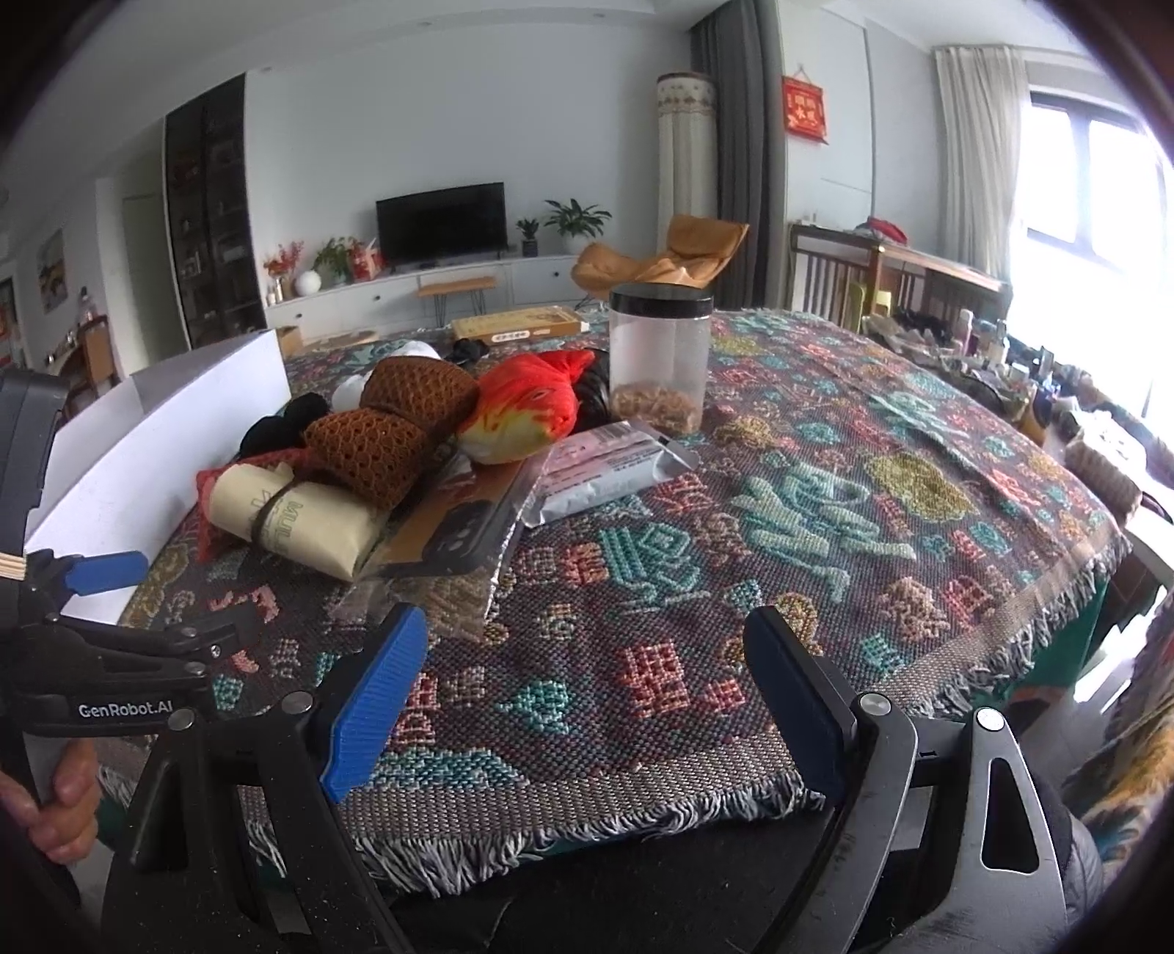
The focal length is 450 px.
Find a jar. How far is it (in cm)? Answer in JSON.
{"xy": [658, 326], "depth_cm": 31.7}
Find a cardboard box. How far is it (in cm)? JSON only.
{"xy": [552, 319], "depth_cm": 64.5}
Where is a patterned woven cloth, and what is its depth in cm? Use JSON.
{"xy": [915, 538], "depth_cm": 25.1}
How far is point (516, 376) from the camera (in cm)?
28.2
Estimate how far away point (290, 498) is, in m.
0.236
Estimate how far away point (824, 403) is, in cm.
43.2
